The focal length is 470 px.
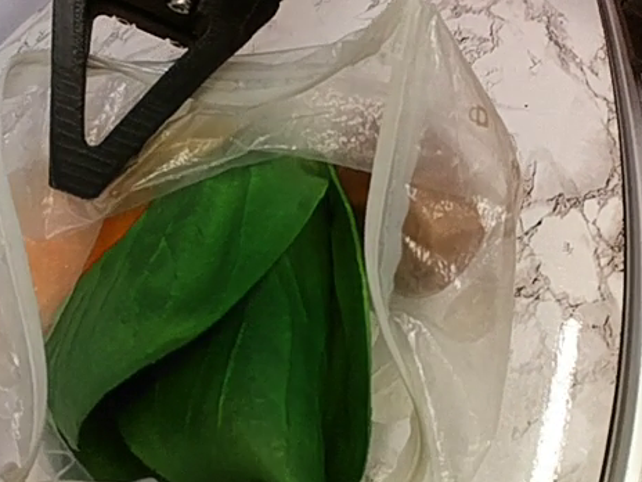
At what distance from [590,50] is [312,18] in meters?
0.24

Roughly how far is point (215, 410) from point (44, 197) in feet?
0.28

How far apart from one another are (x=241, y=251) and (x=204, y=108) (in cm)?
4.6

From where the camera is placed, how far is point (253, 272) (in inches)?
4.58

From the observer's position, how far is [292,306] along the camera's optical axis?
0.381 ft

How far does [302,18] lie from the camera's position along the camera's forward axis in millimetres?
388

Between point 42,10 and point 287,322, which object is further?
point 42,10

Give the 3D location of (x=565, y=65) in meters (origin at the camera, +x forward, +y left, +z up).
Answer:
(0.317, -0.192, 0.139)

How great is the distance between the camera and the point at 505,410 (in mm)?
191

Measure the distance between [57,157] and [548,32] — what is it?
38.5 centimetres

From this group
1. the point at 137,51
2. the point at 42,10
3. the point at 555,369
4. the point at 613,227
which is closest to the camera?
the point at 555,369

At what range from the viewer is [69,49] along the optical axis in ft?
0.36

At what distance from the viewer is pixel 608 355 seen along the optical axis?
196mm

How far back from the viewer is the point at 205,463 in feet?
0.32

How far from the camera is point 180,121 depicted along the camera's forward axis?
0.13 metres

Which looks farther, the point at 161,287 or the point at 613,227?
the point at 613,227

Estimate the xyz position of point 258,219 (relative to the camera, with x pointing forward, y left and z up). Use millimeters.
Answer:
(127, 17, 6)

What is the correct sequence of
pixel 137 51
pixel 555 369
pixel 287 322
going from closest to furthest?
1. pixel 287 322
2. pixel 555 369
3. pixel 137 51

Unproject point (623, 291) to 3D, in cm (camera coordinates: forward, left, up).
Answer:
(21.3, -16.2, -2.5)

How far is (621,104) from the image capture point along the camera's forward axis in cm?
28.8

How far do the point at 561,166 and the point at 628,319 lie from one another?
104 millimetres

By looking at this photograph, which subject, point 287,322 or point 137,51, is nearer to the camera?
point 287,322

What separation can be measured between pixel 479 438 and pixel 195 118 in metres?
0.17
